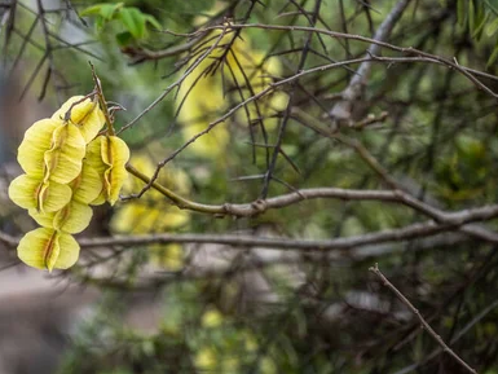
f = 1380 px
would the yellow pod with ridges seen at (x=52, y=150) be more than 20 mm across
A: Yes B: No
A

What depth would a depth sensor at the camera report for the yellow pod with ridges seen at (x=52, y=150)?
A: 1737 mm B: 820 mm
B

